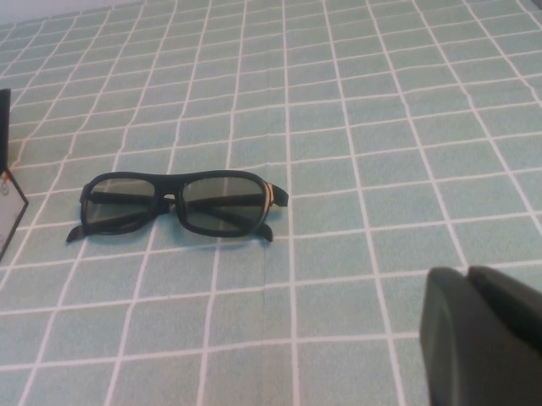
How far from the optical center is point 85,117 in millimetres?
514

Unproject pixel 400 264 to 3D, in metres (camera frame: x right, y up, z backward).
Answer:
(0.078, -0.030, -0.306)

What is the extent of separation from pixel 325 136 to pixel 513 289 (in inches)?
12.87

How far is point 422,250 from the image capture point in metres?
0.312

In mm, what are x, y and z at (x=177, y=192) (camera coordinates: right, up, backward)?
(-64, 15, -358)

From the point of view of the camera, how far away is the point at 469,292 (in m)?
0.102

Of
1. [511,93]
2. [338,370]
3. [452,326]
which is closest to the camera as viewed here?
[452,326]

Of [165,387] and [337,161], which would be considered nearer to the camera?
[165,387]

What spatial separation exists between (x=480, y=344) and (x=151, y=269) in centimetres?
27.5

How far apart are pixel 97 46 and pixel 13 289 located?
1.356 feet

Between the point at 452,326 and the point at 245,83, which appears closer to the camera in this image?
the point at 452,326

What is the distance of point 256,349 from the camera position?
27.6 centimetres

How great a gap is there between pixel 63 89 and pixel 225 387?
438mm

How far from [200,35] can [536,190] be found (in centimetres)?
43.8

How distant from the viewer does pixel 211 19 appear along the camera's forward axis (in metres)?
0.661

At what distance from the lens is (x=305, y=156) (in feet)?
1.326

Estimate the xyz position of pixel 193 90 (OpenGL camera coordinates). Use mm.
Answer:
(-76, 124, -518)

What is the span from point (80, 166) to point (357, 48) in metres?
0.297

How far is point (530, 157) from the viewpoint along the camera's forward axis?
0.361 meters

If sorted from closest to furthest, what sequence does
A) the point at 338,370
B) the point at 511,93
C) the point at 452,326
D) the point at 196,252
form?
the point at 452,326 < the point at 338,370 < the point at 196,252 < the point at 511,93

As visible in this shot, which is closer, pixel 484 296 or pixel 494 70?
pixel 484 296

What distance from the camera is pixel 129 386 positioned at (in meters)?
0.272

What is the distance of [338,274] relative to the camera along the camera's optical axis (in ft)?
1.009
